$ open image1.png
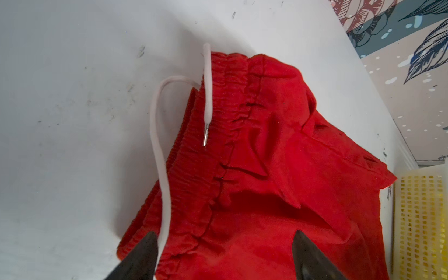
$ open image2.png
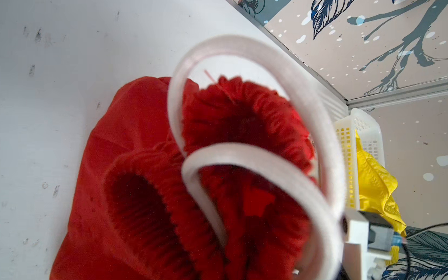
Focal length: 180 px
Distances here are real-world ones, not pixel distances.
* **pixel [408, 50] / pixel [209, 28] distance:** 0.565 meters
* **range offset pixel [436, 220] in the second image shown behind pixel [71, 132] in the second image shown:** 0.354 meters
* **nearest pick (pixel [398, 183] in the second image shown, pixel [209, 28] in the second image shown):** pixel [209, 28] in the second image shown
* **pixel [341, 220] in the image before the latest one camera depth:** 0.288 meters
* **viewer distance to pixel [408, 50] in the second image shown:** 0.497 meters
